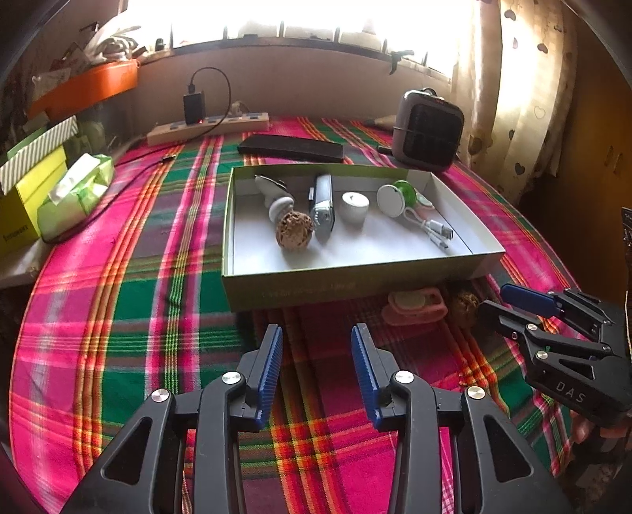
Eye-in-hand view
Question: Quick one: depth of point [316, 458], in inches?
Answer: That's 3.9 in.

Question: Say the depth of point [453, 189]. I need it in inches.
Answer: The depth is 13.2 in.

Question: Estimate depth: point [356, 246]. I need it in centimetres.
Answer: Depth: 20.7 cm.

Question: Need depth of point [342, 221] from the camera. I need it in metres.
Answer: I'd estimate 0.228 m.

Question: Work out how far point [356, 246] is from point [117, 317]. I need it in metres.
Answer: Roughly 0.203 m in a straight line.

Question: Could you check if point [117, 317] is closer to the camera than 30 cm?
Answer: Yep.

